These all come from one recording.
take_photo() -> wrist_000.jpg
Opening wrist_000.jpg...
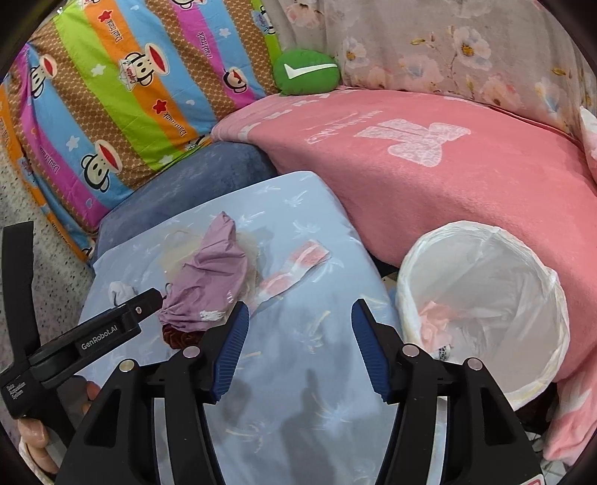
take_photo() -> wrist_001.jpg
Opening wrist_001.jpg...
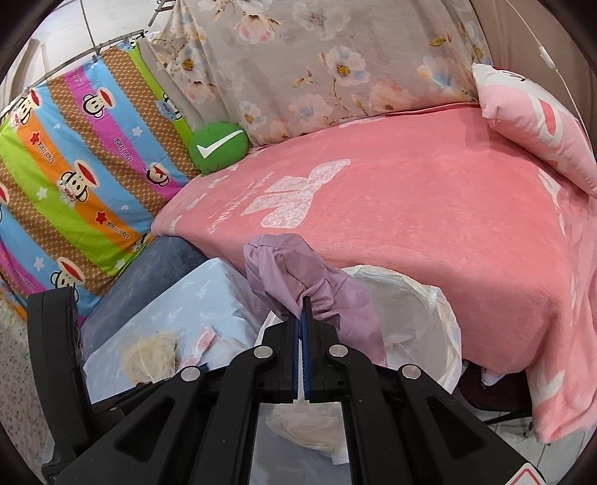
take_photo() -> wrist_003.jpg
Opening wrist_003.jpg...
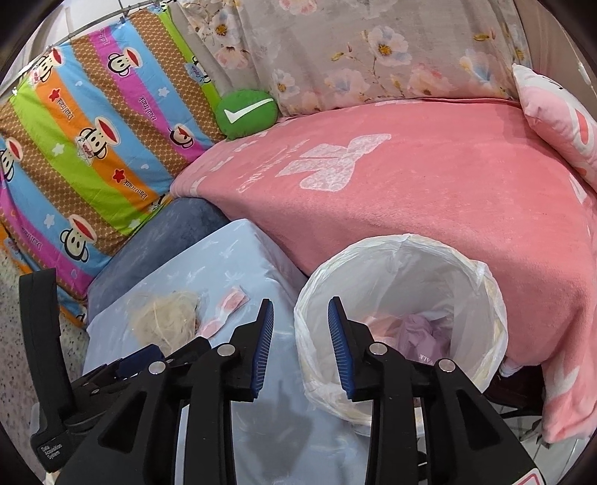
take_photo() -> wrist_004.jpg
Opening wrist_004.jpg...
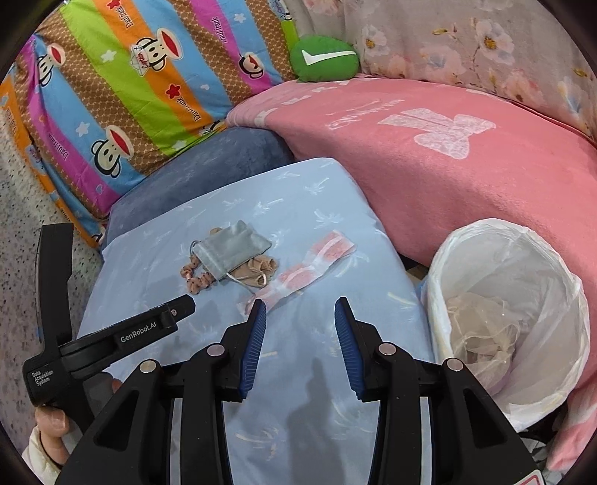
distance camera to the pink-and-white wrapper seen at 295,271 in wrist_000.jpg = 297 mm.
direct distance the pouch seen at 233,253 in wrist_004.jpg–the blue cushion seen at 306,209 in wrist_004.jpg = 134 mm.
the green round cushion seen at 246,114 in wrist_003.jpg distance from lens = 1072 mm.
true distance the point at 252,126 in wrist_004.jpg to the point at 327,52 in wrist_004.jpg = 606 mm.
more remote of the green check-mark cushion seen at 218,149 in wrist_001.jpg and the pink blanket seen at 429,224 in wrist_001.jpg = The green check-mark cushion.
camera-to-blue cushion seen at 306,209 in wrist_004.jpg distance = 362 mm.
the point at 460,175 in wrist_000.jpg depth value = 302 mm.
